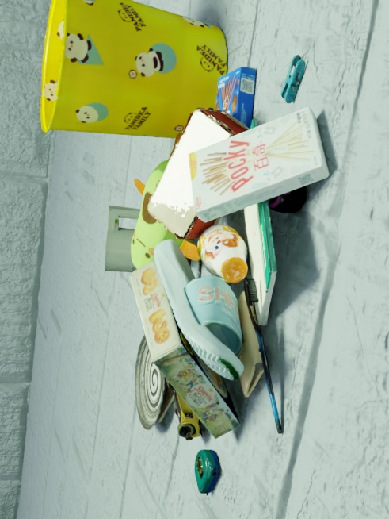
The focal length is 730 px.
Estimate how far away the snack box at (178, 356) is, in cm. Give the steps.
Edges: (132, 274), (219, 437)
True span: about 24.9 cm
Apparent span = sqrt((219 - 132)^2 + (437 - 274)^2) = 185 px
Distance from the camera = focal length * true span / apparent span = 730 * 24.9 / 185 = 98.3 cm
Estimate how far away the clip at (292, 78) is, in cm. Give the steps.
Edges: (301, 56), (285, 101)
True span: about 5.8 cm
Apparent span = sqrt((301 - 285)^2 + (101 - 56)^2) = 48 px
Distance from the camera = focal length * true span / apparent span = 730 * 5.8 / 48 = 88.2 cm
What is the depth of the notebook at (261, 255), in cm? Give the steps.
Edges: (255, 204), (266, 325)
True span: about 14.8 cm
Apparent span = sqrt((266 - 255)^2 + (325 - 204)^2) = 121 px
Distance from the camera = focal length * true span / apparent span = 730 * 14.8 / 121 = 89.3 cm
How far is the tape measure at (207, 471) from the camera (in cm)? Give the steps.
Edges: (207, 449), (207, 494)
True span: about 6.4 cm
Apparent span = 494 - 449 = 45 px
Distance from the camera = focal length * true span / apparent span = 730 * 6.4 / 45 = 103.8 cm
